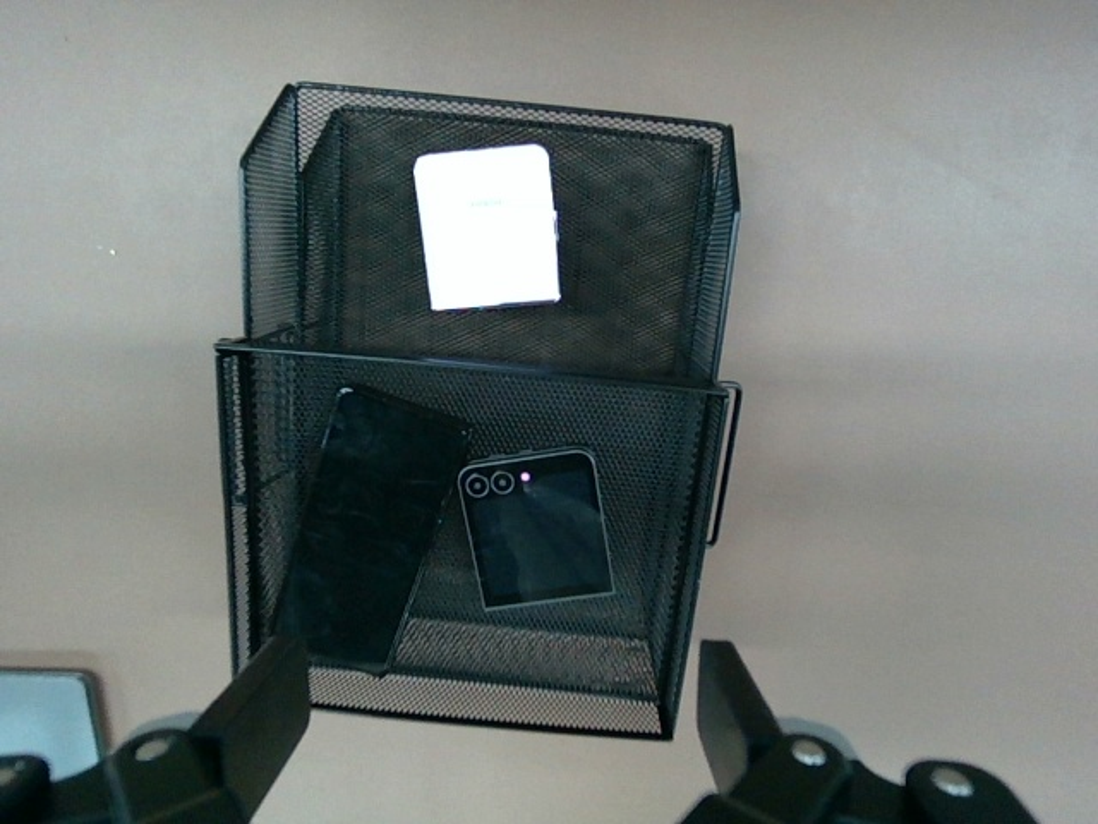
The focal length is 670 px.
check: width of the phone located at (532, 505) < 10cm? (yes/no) yes
